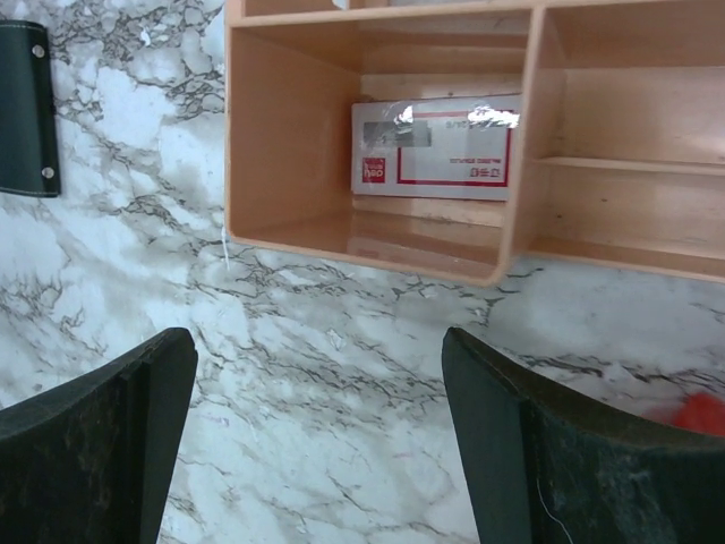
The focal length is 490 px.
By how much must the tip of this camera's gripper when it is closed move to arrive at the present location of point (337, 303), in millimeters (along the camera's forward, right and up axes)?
(93, 1, 4)

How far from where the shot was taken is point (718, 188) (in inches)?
6.62

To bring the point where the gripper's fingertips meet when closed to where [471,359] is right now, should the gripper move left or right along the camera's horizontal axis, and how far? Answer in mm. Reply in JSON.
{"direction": "right", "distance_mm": 40}

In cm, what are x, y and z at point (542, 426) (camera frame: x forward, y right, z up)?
(8.0, 2.9, -2.5)

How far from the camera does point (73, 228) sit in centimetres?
31.6

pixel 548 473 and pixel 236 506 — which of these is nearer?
pixel 548 473

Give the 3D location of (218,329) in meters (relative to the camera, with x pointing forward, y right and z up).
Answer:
(0.278, -0.083, -0.033)

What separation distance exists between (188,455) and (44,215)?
0.19 meters

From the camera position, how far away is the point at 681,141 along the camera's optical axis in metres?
0.16

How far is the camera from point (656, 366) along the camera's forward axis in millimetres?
188

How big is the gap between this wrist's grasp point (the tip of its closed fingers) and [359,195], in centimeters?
8.4

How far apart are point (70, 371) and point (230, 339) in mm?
163

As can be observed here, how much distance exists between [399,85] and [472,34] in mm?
67

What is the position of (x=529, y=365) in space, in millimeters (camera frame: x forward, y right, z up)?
(208, 69, -39)

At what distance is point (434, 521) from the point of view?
0.797ft

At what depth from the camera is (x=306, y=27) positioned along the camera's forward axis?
130 mm

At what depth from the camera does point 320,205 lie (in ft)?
0.64

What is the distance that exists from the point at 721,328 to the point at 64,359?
39.0cm

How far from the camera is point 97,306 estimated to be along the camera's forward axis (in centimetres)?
32.1

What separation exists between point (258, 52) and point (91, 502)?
0.402 feet

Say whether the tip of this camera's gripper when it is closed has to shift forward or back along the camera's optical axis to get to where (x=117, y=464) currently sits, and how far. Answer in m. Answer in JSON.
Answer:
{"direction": "back", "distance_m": 0.055}

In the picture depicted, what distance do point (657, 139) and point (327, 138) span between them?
0.11 meters

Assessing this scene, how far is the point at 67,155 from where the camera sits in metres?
0.30

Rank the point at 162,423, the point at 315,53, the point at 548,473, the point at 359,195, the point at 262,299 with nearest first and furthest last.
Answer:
the point at 548,473
the point at 162,423
the point at 315,53
the point at 359,195
the point at 262,299

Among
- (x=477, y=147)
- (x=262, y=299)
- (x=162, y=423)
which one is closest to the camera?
(x=162, y=423)

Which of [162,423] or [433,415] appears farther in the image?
[433,415]
